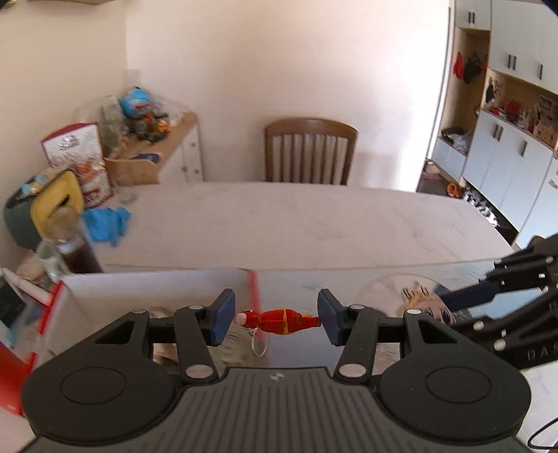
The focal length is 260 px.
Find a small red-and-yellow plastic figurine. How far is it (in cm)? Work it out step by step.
Pixel: (277, 320)
Edges: (282, 308), (282, 335)
Size in pixels = 335 − 308 = 27 px
True size ≈ 1.6 cm
Distance = focal length × true size / size in pixels = 260 × 1.6 / 27 = 15.4 cm
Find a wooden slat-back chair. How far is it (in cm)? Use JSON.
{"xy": [310, 149], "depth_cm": 124.3}
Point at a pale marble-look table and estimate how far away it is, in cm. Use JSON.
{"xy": [296, 223], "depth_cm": 55.7}
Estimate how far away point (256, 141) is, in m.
1.26
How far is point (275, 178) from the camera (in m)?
1.30
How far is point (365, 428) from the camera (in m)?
0.04
